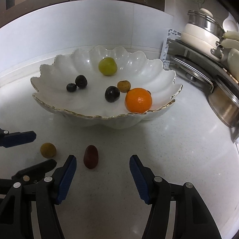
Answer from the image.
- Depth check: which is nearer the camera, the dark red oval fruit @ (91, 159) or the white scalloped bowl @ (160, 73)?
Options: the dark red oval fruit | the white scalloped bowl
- the dark red oval fruit
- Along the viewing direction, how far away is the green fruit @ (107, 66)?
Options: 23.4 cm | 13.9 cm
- 23.4 cm
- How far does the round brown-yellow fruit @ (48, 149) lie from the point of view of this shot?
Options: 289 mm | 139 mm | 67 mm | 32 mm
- 139 mm
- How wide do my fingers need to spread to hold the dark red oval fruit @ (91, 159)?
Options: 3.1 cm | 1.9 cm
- 1.9 cm
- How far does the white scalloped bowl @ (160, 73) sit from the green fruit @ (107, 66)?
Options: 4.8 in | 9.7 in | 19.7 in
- 4.8 in
